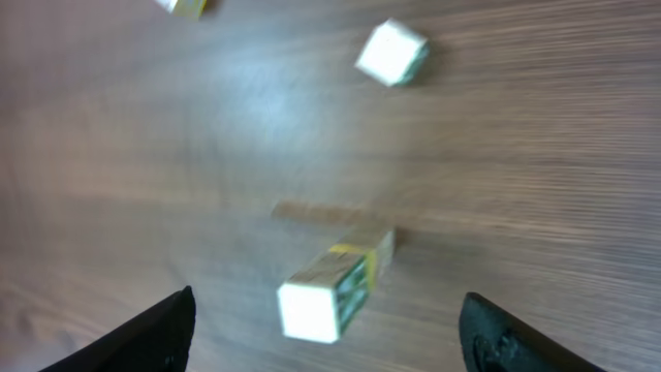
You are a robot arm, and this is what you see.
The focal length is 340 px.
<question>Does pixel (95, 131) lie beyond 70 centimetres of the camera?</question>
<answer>No.</answer>
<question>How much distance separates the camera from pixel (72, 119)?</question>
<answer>41.1 centimetres.</answer>
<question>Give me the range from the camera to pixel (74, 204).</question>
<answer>44.4 centimetres.</answer>
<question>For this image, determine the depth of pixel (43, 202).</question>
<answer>47.4 centimetres.</answer>
